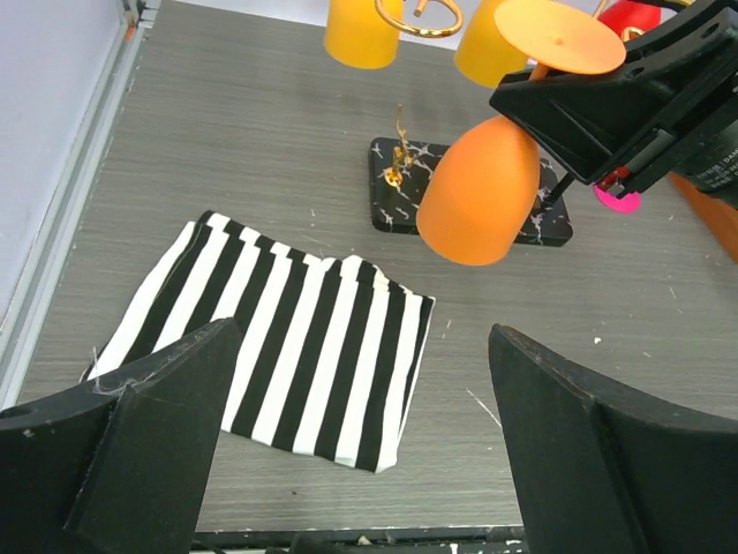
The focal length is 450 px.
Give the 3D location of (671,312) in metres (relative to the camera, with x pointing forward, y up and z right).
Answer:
(0.573, -0.042, 0.388)

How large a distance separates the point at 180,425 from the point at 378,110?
0.609 metres

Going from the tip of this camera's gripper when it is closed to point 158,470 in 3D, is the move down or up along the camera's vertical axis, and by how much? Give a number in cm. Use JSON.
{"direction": "down", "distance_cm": 2.3}

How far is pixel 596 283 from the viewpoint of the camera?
1.872 feet

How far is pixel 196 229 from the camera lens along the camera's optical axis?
0.484m

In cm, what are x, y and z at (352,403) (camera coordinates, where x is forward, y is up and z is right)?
(42.8, -11.8, -1.6)

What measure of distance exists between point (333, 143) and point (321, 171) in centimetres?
5.3

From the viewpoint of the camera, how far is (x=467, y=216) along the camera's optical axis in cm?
31.4

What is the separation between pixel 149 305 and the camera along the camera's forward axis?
0.434m

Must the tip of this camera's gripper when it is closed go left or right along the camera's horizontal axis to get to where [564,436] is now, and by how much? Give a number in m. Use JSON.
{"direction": "right", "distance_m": 0.043}

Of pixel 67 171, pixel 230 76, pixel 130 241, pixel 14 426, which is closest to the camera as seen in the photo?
pixel 14 426

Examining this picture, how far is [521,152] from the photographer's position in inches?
11.31

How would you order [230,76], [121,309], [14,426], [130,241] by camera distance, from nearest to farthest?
[14,426] < [121,309] < [130,241] < [230,76]

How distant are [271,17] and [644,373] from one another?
72.5 cm

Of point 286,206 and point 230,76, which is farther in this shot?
point 230,76

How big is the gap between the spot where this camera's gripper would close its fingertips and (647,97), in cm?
19.8

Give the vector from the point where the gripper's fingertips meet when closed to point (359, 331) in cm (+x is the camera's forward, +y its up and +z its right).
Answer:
(31.7, -3.7, -0.8)

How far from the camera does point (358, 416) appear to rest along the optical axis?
0.420 meters

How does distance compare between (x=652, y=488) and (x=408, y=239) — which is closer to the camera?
(x=652, y=488)

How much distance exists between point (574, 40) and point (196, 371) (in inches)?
10.03

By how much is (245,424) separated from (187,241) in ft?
0.662

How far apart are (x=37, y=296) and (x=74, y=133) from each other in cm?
23.4

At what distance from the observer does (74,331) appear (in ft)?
1.373

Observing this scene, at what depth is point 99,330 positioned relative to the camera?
42.3 cm

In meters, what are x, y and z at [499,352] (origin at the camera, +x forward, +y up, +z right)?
(0.137, -0.022, 0.040)

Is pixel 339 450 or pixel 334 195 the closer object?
pixel 339 450

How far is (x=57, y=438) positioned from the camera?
6.3cm
